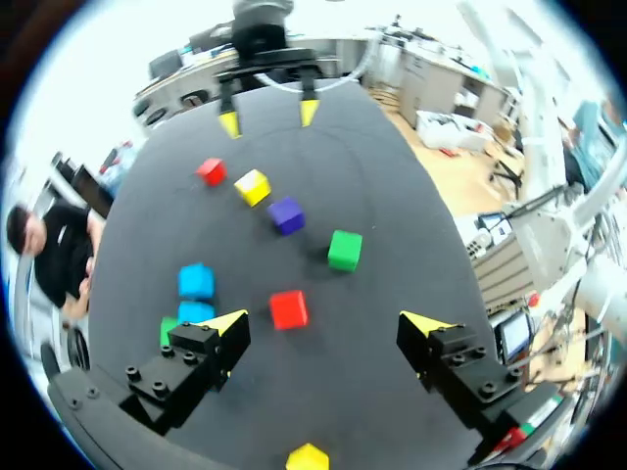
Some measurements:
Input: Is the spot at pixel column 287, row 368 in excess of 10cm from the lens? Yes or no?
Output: yes
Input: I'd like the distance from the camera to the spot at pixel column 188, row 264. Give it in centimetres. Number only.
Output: 23.3
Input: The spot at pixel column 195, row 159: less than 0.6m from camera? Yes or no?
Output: yes
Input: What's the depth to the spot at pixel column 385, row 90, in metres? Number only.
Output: 2.045
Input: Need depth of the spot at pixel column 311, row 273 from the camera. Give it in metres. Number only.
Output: 0.227
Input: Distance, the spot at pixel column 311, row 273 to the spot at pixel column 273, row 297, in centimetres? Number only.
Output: 5.5
